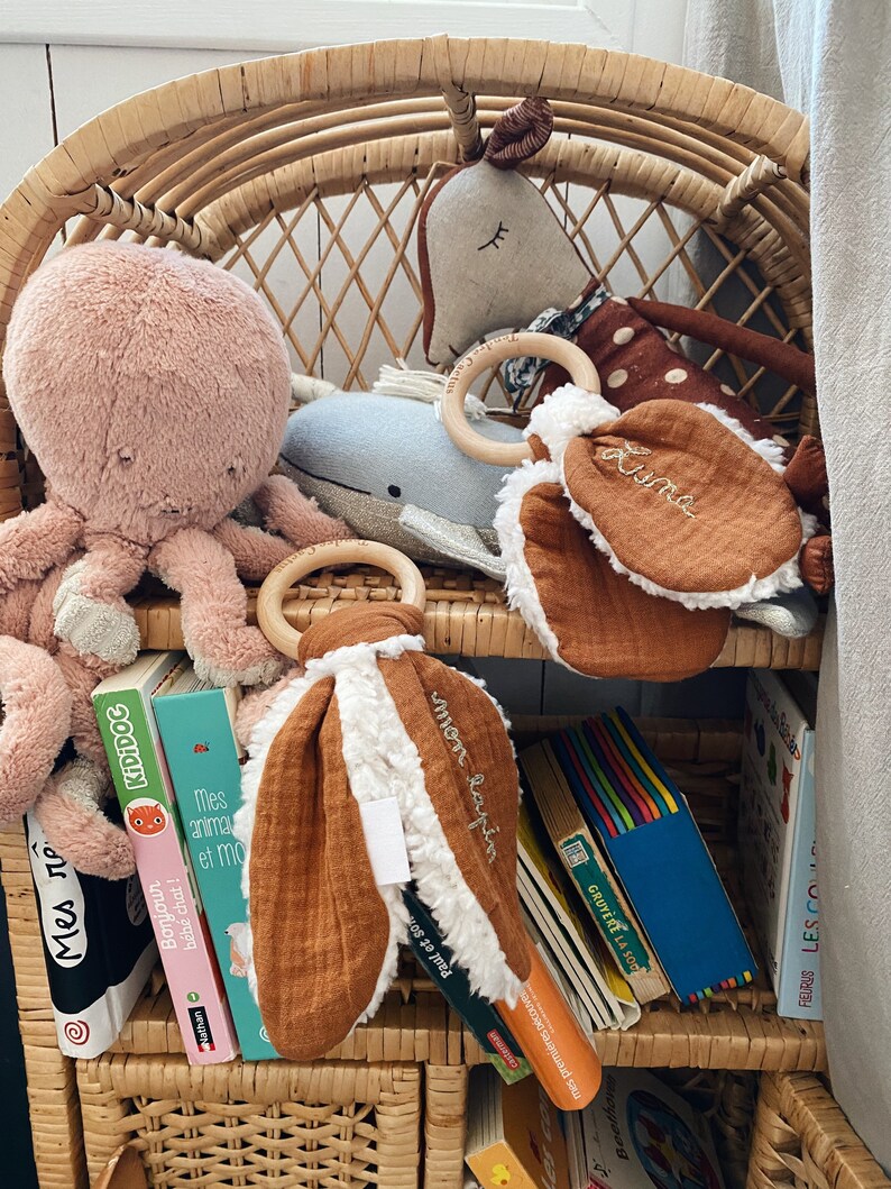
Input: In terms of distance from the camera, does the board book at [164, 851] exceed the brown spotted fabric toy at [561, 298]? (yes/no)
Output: No
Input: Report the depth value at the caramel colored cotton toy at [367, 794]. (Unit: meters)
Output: 0.468 m
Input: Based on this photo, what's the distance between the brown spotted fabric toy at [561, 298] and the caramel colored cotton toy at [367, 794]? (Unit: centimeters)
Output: 30.1 cm
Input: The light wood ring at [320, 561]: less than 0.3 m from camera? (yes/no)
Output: No
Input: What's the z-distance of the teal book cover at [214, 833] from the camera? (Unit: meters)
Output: 0.533 m
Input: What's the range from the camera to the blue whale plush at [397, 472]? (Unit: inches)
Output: 22.8 in
